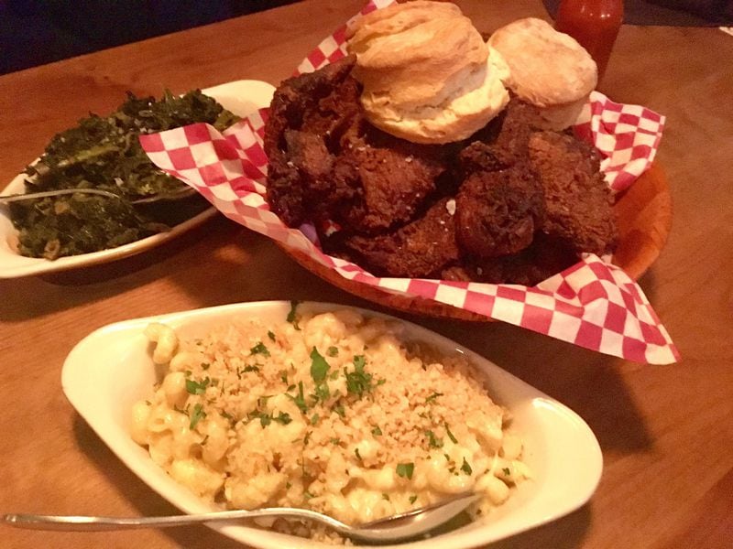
the braised greens at (x=113, y=174) distance from lens = 22 inches
excess range of the spot at pixel (x=285, y=179) relative to the spot at pixel (x=335, y=454) = 3 inches
3D dist the spot at pixel (x=324, y=317) to the braised greens at (x=113, y=174) = 7 inches
measured depth of the spot at pixel (x=324, y=317) = 19 inches
Euclidean distance the spot at pixel (x=335, y=454) to the spot at pixel (x=257, y=328) = 3 inches
the spot at pixel (x=257, y=328) depth estimate = 19 inches
